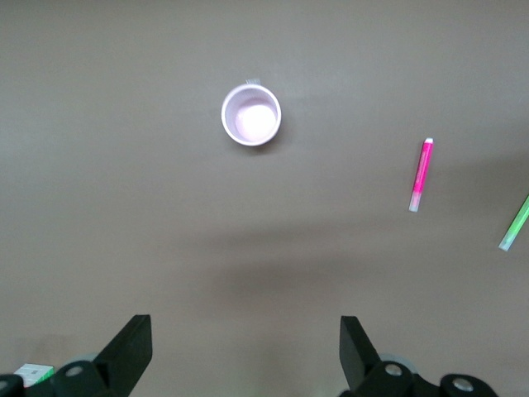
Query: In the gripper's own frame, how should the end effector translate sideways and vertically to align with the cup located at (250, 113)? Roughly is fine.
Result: Move the gripper 2 cm to the left and 18 cm up.
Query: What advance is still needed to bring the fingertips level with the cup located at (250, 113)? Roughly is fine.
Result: Looks like 40 cm.
